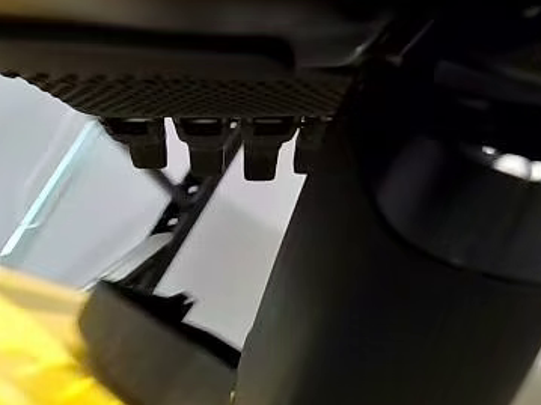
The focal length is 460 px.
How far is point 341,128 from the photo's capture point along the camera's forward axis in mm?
58

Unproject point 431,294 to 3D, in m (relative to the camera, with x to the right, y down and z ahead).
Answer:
(0.018, 0.011, 0.054)

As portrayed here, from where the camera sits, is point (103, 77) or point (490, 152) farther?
point (103, 77)

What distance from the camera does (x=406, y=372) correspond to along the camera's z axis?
0.196ft

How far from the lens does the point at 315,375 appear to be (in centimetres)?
6.6

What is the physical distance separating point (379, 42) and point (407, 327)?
36mm

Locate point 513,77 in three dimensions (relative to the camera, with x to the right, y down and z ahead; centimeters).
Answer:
(2.7, -1.4, 5.4)

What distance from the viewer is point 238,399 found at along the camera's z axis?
0.277ft

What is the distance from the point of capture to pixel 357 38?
58mm

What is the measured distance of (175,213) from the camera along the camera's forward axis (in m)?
0.746

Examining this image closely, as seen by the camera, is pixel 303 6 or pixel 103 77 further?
pixel 103 77

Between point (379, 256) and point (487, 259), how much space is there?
0.011 m

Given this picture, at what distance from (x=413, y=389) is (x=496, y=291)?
0.018 m

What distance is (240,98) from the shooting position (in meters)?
0.082

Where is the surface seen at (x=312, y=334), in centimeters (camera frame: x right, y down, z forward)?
(0.6, 1.9, 6.5)

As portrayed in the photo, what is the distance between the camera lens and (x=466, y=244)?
0.165 ft

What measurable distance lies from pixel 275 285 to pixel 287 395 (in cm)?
1.7

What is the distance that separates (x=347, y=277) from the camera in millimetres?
59
